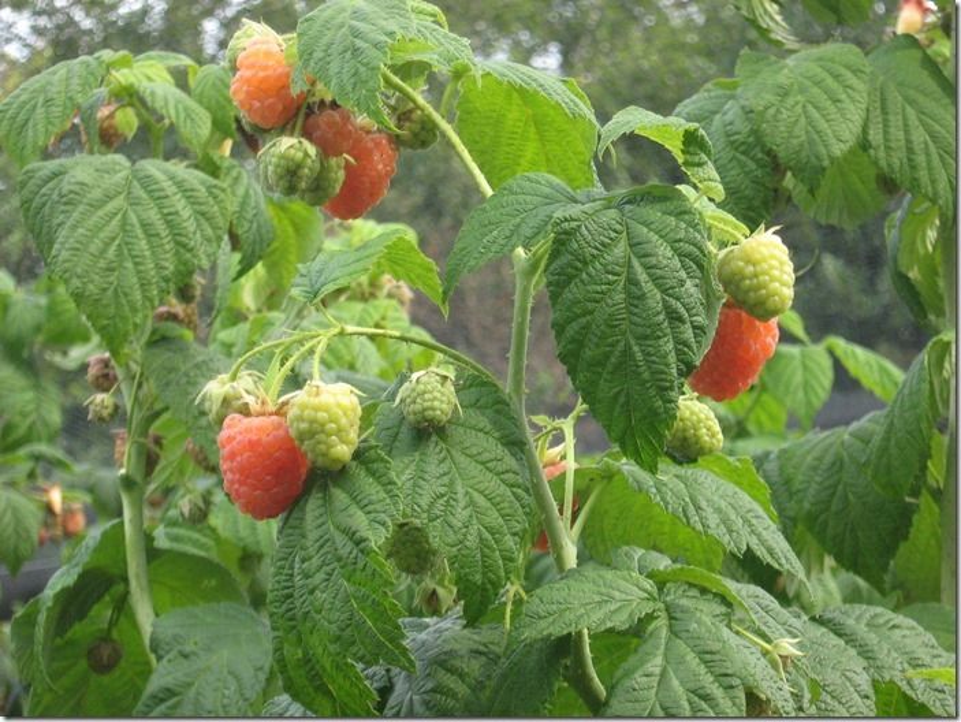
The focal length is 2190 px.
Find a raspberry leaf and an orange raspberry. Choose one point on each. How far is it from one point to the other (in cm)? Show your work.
Raspberry leaf: pixel (632, 311), depth ≈ 50.7 cm
Orange raspberry: pixel (260, 464), depth ≈ 52.0 cm
Offset across the image ≈ 9.4 cm
Depth offset = 52.0 - 50.7 = 1.3 cm
Straight-line distance = √(offset across the image² + depth offset²) = √(9.4² + 1.3²) = 9.5 cm
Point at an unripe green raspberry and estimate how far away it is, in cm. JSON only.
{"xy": [759, 275], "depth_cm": 52.4}
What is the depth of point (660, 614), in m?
0.536
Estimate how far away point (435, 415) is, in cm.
53.5
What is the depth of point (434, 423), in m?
0.537
